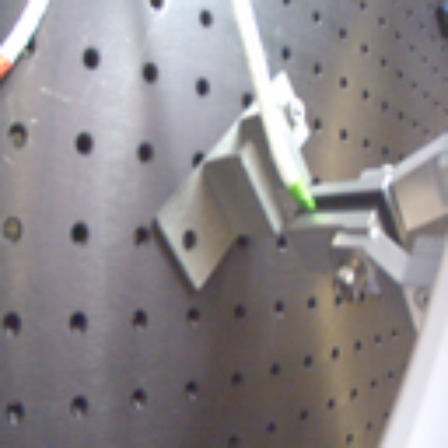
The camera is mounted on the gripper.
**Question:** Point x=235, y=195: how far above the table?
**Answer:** 0.015 meters

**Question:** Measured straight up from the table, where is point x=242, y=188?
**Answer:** 0.022 meters

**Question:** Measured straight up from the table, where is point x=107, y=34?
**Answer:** 0.000 meters

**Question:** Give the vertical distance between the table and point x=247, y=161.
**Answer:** 0.029 meters

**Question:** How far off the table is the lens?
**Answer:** 0.136 meters

